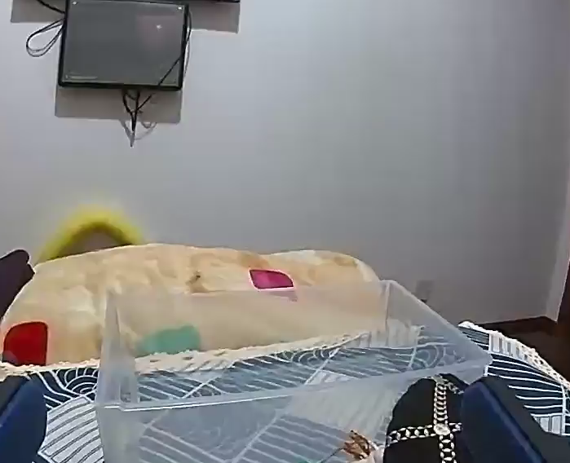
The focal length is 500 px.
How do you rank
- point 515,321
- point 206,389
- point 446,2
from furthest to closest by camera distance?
point 515,321 → point 446,2 → point 206,389

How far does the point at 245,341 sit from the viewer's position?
0.444 metres

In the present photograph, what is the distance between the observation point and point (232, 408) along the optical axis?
0.861ft

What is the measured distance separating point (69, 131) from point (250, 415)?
1468 millimetres

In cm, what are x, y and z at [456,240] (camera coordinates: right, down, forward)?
(73.3, 3.8, 206.2)

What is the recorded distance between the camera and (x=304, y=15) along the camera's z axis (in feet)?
5.424

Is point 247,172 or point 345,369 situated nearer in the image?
point 345,369

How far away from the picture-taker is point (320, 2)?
5.449 feet

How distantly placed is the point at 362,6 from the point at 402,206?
0.786 m

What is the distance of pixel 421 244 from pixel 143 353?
1.736 metres

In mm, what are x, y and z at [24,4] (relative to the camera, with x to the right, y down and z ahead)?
(-834, -747, 1353)

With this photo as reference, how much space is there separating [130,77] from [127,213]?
0.453 metres

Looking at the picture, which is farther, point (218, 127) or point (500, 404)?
point (218, 127)

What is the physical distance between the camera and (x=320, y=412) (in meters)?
0.281

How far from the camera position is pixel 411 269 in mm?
2021

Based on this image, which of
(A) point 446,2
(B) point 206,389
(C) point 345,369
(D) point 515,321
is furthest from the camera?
(D) point 515,321

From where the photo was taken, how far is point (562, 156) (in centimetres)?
218.1

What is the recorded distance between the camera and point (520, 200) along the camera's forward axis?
2140 mm

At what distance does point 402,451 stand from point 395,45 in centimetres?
179.4

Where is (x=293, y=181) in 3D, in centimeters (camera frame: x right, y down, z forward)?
(3.2, -17.8, 177.5)

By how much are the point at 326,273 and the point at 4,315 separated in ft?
2.022

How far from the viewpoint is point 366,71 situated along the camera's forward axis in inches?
69.65
